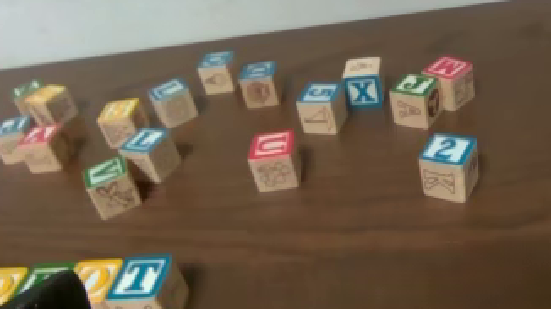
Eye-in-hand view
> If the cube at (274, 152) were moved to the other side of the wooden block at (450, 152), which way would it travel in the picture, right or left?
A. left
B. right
B
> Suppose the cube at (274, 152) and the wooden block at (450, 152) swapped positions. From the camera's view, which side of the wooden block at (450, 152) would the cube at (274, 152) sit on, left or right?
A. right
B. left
A
